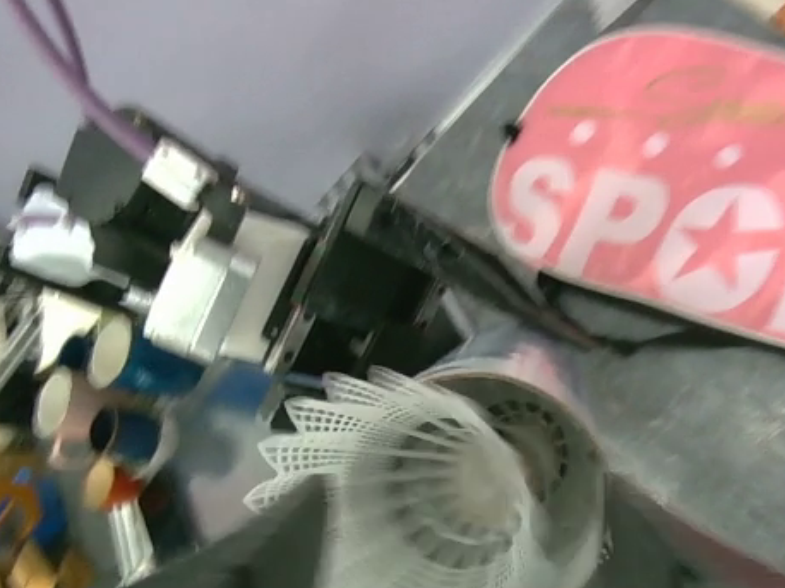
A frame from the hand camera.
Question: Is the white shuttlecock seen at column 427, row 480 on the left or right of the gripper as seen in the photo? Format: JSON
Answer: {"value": "left"}

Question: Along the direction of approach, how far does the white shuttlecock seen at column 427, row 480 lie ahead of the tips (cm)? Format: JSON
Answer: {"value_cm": 1.6}

